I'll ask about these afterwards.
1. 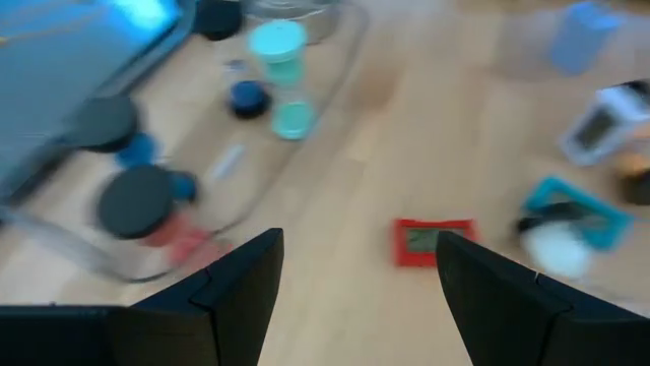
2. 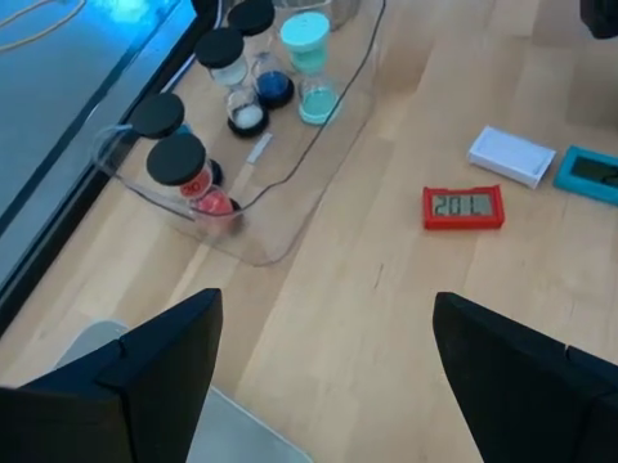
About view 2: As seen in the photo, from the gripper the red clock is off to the right.
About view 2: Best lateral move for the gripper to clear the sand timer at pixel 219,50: right.
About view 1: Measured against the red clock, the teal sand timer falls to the left in the image.
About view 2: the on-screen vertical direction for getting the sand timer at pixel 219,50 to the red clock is down
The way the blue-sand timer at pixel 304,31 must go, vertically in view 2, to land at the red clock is down.
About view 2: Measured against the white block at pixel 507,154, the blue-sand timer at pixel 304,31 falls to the left in the image.
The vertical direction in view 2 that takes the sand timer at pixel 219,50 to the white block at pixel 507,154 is down.
